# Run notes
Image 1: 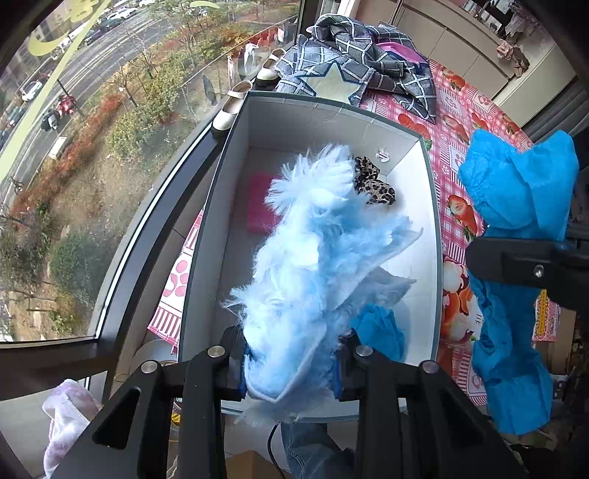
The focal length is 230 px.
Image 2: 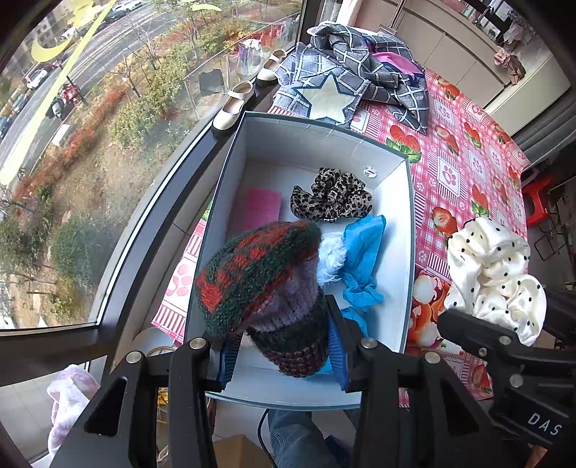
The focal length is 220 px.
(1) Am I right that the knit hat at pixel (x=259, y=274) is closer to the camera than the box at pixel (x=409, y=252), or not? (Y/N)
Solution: Y
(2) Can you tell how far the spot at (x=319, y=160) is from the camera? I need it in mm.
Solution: 279
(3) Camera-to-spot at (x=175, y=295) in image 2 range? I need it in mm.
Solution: 253
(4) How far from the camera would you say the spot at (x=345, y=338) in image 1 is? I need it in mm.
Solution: 81
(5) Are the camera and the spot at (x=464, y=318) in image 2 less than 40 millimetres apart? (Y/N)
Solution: N
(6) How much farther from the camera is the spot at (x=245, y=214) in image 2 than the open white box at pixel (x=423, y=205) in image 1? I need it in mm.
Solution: 69
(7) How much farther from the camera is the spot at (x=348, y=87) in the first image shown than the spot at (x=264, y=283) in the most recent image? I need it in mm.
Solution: 241
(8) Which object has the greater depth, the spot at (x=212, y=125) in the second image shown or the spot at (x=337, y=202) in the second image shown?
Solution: spot at (x=212, y=125) in the second image shown
